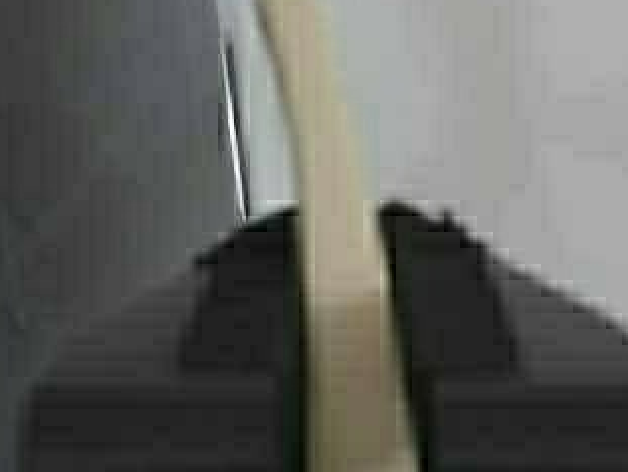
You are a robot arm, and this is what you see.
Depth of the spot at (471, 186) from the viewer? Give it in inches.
Its depth is about 39.7 inches.

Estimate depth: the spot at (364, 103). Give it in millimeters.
I'd estimate 968 millimeters.

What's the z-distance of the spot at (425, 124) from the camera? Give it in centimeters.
Close to 98.7 centimeters.

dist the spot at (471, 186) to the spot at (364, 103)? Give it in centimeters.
Approximately 10.9 centimeters.

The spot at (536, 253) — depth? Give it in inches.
Maybe 40.5 inches.

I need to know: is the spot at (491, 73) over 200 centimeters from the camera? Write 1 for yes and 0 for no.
0

